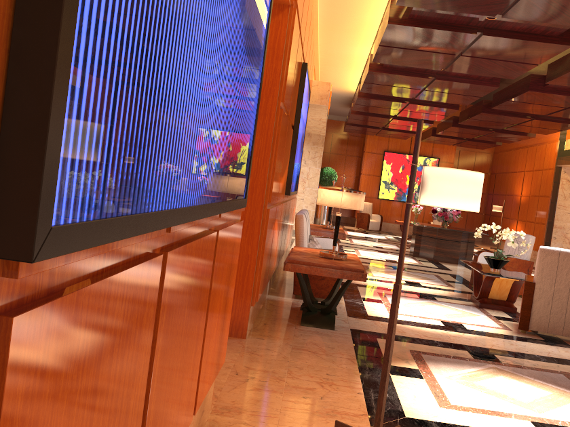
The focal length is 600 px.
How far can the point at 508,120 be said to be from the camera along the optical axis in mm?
13247

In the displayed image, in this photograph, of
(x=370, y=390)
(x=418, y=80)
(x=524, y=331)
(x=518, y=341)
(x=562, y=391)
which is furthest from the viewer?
(x=418, y=80)

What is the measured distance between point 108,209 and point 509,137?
1654 cm

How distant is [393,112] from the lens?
46.9 ft

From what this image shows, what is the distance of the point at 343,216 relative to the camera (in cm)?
2390

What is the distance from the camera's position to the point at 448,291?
8.75m

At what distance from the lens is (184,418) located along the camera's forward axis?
2198 mm

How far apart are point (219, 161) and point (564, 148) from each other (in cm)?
1680

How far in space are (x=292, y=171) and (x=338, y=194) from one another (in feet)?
3.73

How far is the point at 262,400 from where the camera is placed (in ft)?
11.5

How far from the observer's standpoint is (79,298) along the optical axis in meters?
1.02

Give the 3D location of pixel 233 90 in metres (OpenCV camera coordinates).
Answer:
(-0.17, -0.40, 1.95)

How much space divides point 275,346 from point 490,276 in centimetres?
376

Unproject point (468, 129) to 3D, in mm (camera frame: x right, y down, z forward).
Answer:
(4820, -2201, 15676)

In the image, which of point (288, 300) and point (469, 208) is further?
point (288, 300)

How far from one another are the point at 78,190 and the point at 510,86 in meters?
11.1

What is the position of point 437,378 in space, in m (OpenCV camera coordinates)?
(1.10, 1.20, 4.36)

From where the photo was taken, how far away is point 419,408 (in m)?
3.69

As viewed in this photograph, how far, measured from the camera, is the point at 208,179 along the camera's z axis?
1.74 m

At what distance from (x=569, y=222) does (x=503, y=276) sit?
10821 mm

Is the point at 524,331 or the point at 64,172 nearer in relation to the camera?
the point at 64,172

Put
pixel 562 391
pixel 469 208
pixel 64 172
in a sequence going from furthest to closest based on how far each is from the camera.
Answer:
1. pixel 562 391
2. pixel 469 208
3. pixel 64 172

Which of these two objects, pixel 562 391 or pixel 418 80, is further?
pixel 418 80
